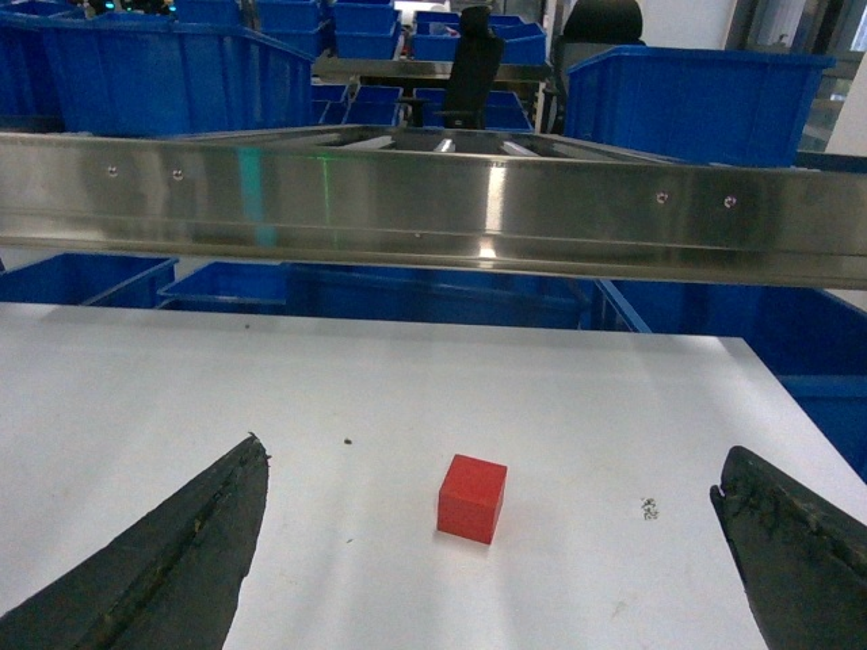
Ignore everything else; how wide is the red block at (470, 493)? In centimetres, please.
That'd be about 3.6 cm.
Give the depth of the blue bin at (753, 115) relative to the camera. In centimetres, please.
About 90.0 cm.
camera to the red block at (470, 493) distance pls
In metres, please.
It's about 0.325 m away.
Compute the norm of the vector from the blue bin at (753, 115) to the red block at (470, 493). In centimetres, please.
Estimated: 88.9 cm.
